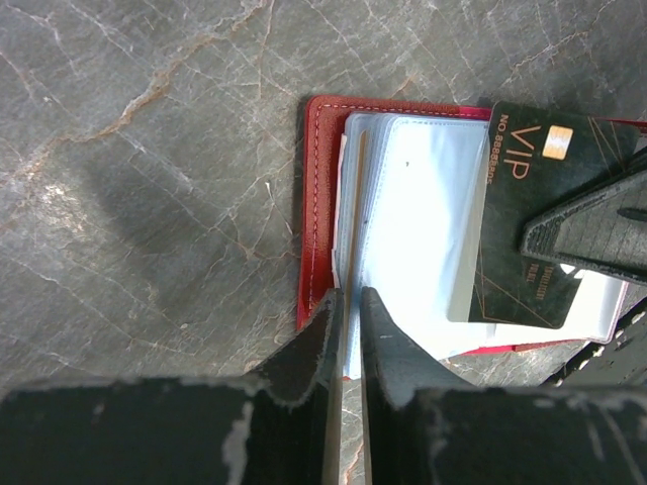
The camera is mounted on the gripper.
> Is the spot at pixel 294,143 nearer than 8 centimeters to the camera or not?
no
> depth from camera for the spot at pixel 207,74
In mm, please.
124 millimeters
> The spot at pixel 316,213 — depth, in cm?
15 centimeters
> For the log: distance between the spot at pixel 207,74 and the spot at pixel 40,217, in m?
0.06 meters
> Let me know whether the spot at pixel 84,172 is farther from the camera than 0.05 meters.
yes
